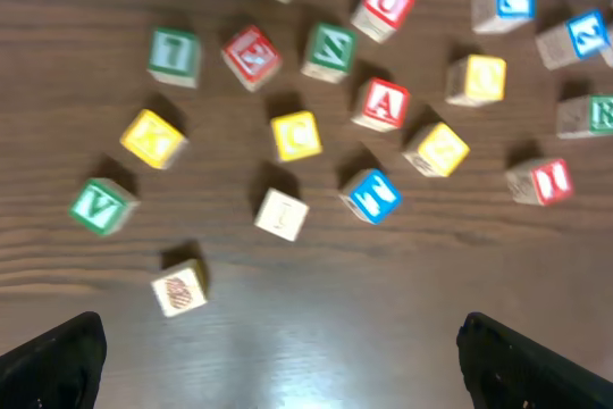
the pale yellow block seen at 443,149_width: 32 mm
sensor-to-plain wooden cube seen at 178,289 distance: 264 mm
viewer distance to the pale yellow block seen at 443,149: 277 mm
